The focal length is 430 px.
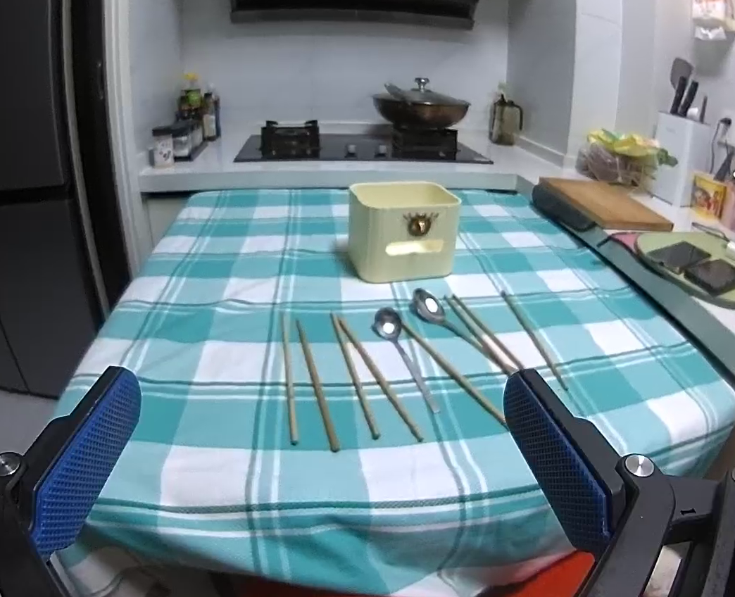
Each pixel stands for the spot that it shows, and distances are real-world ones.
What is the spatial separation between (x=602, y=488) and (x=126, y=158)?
1.13 m

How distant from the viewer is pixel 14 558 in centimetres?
4.3

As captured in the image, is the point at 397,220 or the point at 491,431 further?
the point at 397,220

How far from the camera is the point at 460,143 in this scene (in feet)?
4.73

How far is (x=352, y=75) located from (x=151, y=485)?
1.53 meters

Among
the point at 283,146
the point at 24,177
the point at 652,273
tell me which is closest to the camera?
the point at 652,273

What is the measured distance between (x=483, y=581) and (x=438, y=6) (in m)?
1.61

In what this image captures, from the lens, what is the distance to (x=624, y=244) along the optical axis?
0.71 meters

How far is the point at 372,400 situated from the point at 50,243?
1062 millimetres

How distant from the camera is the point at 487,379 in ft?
1.62

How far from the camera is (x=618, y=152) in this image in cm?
105.5

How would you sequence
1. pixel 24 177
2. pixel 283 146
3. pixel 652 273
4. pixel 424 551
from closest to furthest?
pixel 424 551 < pixel 652 273 < pixel 24 177 < pixel 283 146

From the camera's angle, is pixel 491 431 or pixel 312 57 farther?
pixel 312 57

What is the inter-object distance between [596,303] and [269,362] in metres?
0.52

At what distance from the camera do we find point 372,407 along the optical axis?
450 millimetres

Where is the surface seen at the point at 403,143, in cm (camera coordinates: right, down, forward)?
(12.2, -48.9, 131.8)

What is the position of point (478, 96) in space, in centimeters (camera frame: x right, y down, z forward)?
(46.5, -79.3, 157.7)

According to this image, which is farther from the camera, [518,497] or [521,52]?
[521,52]

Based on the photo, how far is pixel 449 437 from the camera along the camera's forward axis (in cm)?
41.4

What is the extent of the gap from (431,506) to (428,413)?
11.8 cm

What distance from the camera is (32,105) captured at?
79.2 centimetres

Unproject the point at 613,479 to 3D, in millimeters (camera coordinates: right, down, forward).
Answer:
(50, 37, 72)

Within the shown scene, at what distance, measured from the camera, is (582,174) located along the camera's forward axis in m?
1.20
